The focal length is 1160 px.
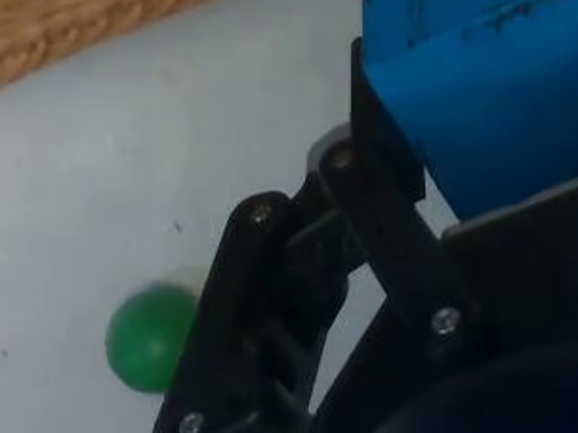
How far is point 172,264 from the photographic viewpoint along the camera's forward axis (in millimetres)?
494

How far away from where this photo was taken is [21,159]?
0.472 m

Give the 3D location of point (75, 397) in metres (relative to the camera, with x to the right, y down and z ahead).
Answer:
(-0.098, 0.084, 0.547)

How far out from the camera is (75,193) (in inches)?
18.83

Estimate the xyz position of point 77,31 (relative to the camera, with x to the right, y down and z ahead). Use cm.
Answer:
(-6.5, -5.7, 36.3)

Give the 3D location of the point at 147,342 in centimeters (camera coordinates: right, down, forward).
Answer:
(-5.6, 5.0, 47.1)

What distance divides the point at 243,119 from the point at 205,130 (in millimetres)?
16

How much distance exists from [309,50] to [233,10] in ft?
0.103

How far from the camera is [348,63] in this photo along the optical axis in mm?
429

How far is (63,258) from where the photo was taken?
1.637 ft

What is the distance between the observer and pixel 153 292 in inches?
19.20

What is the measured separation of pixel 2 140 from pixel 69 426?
6.22 inches

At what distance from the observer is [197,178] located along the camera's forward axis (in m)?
0.467

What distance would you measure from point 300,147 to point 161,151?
0.055 metres

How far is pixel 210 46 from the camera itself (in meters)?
0.432

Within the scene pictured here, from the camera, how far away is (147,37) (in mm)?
432
